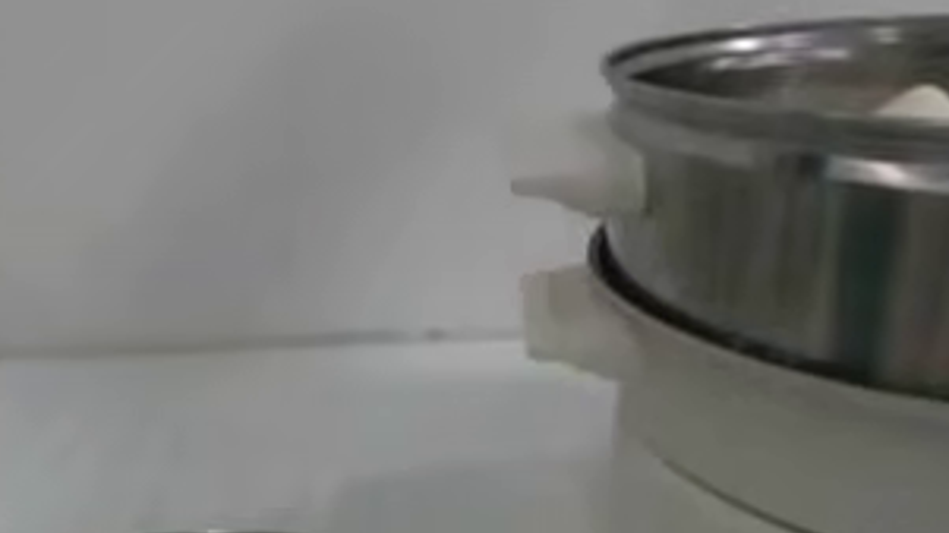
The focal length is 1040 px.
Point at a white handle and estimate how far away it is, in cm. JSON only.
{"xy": [575, 165], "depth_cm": 35.0}
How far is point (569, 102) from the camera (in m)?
0.663
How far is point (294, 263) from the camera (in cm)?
70.5
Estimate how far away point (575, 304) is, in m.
0.392
